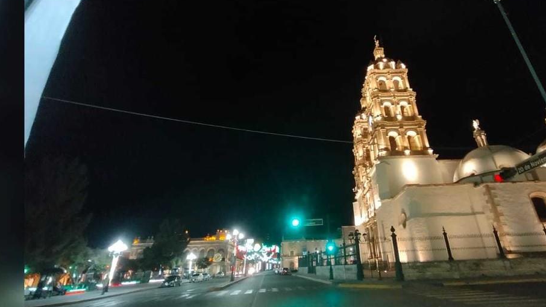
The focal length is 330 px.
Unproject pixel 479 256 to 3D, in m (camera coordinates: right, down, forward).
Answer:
(18.92, 9.36, 27.89)

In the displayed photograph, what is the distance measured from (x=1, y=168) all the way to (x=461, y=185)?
123ft

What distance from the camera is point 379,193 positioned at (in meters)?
38.3

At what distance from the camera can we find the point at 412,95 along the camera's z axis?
40.5 meters

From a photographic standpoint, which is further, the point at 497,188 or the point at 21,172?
the point at 497,188

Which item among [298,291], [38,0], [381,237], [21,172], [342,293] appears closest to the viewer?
[21,172]

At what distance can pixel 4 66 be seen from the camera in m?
1.72

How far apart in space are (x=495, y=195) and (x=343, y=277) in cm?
1796

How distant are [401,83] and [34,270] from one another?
45.2 m

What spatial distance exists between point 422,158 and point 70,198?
3771cm

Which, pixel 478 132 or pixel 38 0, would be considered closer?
pixel 38 0

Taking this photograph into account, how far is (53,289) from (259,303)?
32.1 meters

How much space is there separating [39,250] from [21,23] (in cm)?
3707

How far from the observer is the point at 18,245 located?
1.60m

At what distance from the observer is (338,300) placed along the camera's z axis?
43.6 feet

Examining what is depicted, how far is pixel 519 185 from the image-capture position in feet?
100

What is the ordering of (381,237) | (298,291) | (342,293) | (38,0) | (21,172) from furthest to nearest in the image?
1. (381,237)
2. (298,291)
3. (342,293)
4. (38,0)
5. (21,172)

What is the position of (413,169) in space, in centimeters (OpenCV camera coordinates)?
(1687, 187, 3694)

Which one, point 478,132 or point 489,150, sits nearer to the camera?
point 489,150

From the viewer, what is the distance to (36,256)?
32369mm

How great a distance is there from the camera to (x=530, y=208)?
1164 inches

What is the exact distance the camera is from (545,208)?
3052cm

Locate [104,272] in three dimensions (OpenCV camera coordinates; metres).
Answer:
(-28.19, 20.33, 61.82)
